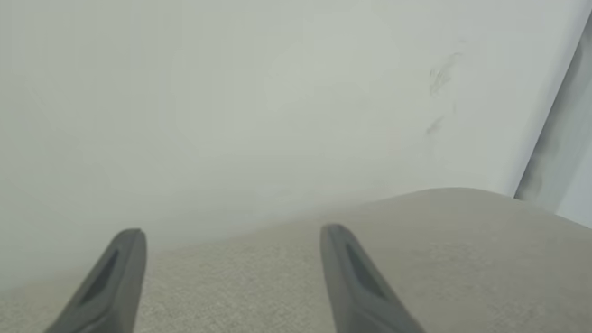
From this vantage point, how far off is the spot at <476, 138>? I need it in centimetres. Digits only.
87.3
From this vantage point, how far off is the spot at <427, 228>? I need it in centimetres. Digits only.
41.4
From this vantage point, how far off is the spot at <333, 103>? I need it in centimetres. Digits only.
59.7
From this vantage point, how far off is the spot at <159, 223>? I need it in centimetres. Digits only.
47.4
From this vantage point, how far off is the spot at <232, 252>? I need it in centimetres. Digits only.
33.2
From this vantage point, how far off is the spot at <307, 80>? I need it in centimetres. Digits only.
55.5
